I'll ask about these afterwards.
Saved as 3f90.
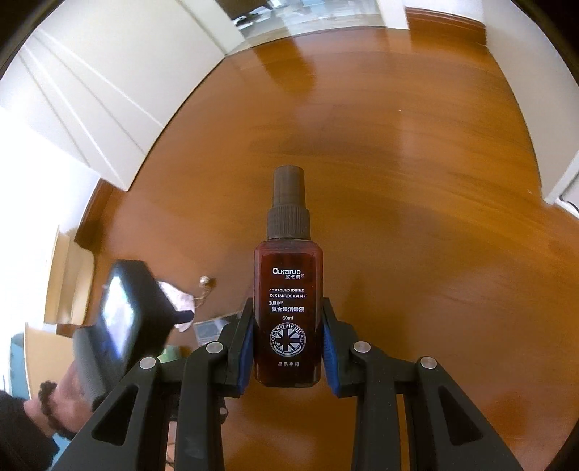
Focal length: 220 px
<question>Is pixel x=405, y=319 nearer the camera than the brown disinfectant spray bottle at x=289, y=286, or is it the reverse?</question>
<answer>The brown disinfectant spray bottle at x=289, y=286 is nearer the lens.</answer>
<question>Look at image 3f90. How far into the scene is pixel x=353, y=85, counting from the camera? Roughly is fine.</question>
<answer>Estimated at 324 millimetres.</answer>
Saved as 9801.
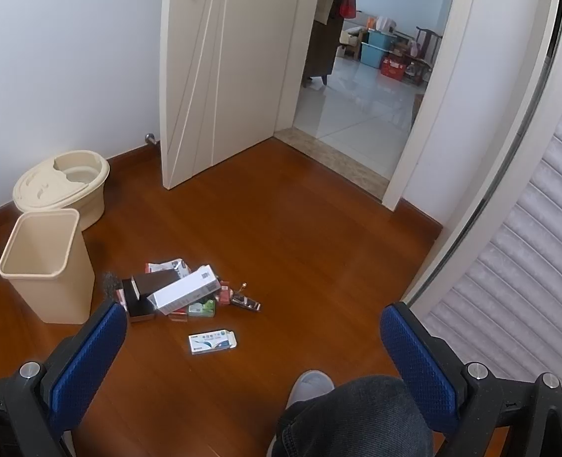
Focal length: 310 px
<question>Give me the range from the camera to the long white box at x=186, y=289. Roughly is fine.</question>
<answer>The camera is 784 millimetres from the long white box at x=186, y=289.</answer>
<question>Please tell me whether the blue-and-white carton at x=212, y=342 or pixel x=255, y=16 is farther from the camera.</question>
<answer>Pixel x=255, y=16 is the more distant one.</answer>
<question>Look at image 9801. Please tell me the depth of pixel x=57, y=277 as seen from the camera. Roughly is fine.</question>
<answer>About 558 millimetres from the camera.</answer>
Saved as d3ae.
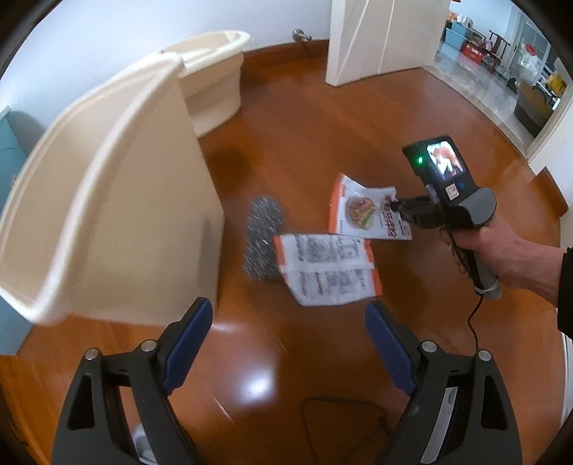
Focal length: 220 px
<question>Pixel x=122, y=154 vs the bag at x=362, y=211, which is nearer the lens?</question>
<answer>Looks like pixel x=122, y=154.</answer>
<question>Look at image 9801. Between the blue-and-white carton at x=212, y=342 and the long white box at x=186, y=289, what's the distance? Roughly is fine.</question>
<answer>I get 164 millimetres.</answer>
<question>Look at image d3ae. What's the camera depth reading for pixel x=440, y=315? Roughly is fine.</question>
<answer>About 277 millimetres from the camera.</answer>
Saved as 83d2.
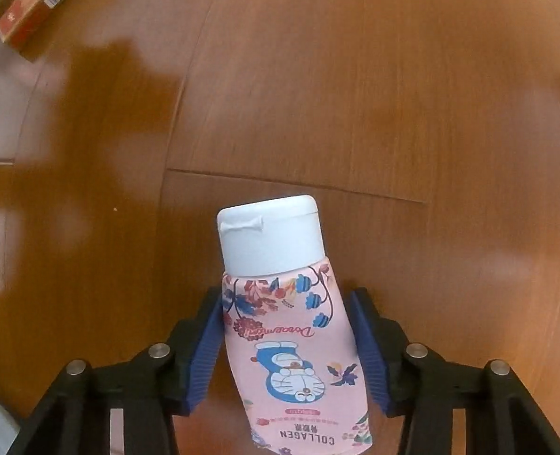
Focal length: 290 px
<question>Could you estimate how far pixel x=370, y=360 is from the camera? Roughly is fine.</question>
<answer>Maybe 87 millimetres.</answer>
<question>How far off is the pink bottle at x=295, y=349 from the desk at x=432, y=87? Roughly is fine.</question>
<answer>131 millimetres</answer>
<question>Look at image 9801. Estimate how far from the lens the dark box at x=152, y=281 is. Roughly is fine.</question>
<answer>Somewhere near 815 millimetres.</answer>
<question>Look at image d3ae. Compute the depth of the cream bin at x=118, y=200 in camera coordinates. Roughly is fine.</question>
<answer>96 millimetres, roughly.</answer>
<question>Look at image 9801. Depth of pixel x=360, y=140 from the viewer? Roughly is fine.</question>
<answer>Somewhere near 1943 millimetres.</answer>
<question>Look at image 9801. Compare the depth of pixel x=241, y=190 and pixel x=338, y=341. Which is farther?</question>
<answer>My answer is pixel x=241, y=190.</answer>
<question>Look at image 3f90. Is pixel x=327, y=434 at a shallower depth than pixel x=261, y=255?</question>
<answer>no</answer>
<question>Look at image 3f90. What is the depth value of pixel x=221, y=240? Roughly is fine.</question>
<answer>I'd estimate 317 millimetres.</answer>
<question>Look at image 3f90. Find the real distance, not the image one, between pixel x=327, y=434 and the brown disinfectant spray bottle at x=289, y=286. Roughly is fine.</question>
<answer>I get 195 millimetres.</answer>
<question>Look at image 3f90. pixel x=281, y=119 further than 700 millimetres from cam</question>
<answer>no</answer>
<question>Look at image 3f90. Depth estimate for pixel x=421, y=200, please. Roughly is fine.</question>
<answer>The camera is 214 millimetres from pixel x=421, y=200.</answer>
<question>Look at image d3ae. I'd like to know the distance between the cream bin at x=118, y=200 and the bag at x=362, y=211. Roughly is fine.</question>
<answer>337 millimetres</answer>
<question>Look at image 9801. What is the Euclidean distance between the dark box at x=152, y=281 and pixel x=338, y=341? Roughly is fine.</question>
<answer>Straight line: 578 millimetres.</answer>
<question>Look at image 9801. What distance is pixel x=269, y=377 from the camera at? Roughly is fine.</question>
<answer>About 745 millimetres.</answer>
